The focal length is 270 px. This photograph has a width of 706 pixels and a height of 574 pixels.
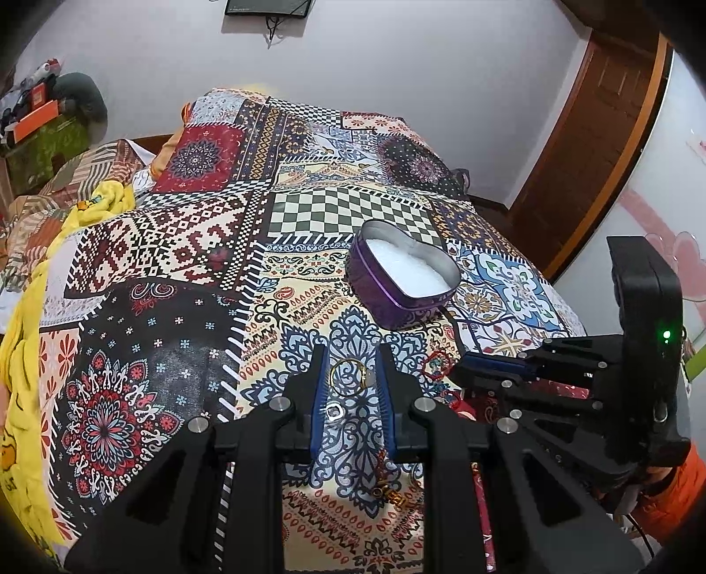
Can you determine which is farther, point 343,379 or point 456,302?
point 456,302

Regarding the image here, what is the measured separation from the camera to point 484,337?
0.216 m

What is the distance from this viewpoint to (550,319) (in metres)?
0.285

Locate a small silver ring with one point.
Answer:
[333, 412]

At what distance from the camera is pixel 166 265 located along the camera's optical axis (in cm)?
19.0

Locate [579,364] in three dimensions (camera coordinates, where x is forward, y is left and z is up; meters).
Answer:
(0.125, -0.146, -0.052)

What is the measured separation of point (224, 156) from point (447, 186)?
0.557m

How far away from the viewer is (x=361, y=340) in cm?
18.6

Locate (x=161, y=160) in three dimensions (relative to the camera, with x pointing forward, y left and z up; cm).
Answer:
(45.8, 44.1, 28.4)

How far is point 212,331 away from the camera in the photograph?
15.5 cm

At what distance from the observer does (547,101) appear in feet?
4.207

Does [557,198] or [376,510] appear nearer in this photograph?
[376,510]

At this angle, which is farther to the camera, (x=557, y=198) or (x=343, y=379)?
(x=557, y=198)

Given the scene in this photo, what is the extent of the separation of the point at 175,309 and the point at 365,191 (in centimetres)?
26.8

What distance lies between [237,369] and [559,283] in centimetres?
138.6

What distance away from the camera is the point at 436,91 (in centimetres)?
124.1

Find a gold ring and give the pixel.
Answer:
(348, 375)

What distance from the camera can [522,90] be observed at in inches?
48.43

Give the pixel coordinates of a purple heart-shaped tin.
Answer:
[404,282]

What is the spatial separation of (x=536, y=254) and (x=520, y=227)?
0.311 m

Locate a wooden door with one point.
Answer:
(587, 146)
